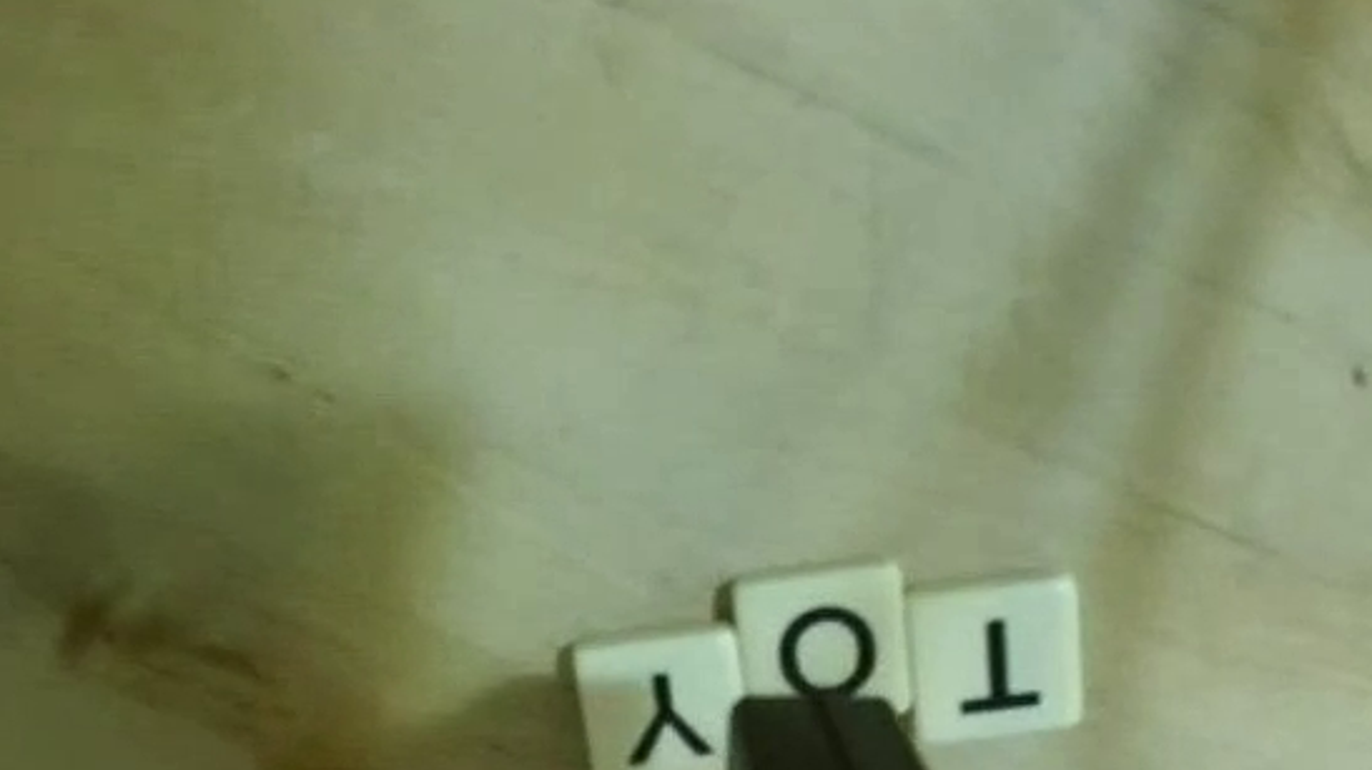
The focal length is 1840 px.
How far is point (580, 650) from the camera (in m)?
0.21
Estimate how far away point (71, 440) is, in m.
0.20
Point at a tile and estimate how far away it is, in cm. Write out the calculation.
Pixel: (997, 633)
Edges: (913, 667), (1083, 652)
Size in pixels = √((1083 - 913)² + (667 - 652)²) = 171 px
Real size ≈ 1.9 cm
Distance from the camera = focal length · real size / size in pixels = 1840 · 1.9 / 171 = 20.4 cm
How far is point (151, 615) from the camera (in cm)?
21.4
